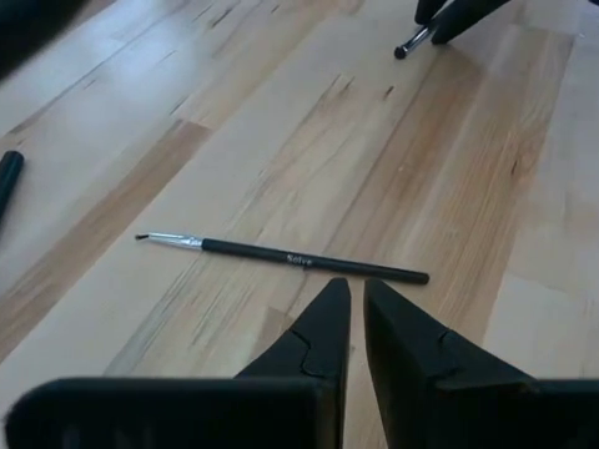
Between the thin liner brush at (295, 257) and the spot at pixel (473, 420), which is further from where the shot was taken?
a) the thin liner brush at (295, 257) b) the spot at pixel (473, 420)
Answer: a) the thin liner brush at (295, 257)
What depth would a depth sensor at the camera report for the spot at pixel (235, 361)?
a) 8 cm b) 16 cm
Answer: b) 16 cm
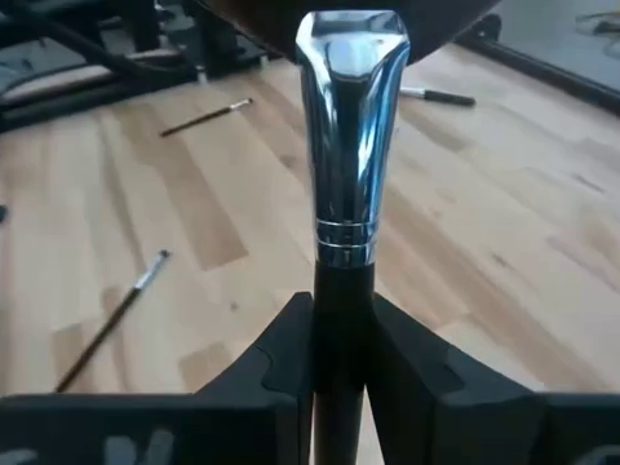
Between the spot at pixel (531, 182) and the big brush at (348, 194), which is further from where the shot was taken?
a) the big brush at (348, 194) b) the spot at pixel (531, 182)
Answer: b) the spot at pixel (531, 182)
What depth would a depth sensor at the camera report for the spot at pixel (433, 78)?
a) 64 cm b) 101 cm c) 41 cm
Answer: a) 64 cm
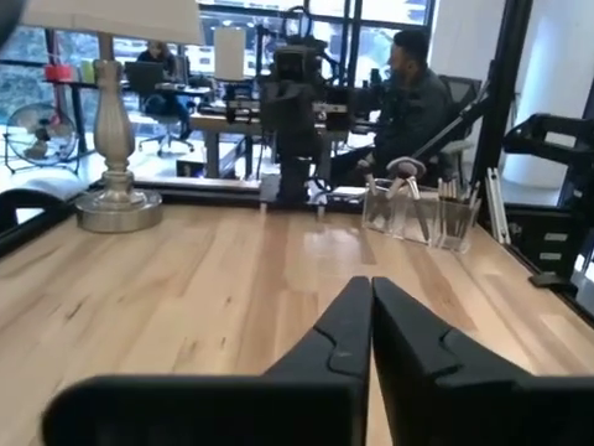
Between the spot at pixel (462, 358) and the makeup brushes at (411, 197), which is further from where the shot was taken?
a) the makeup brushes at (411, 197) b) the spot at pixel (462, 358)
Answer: a) the makeup brushes at (411, 197)
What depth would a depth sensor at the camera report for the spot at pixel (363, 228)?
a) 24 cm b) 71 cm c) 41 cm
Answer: b) 71 cm
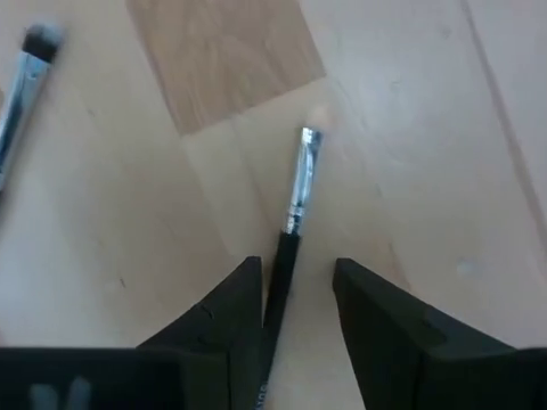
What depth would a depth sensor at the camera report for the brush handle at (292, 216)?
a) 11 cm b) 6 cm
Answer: a) 11 cm
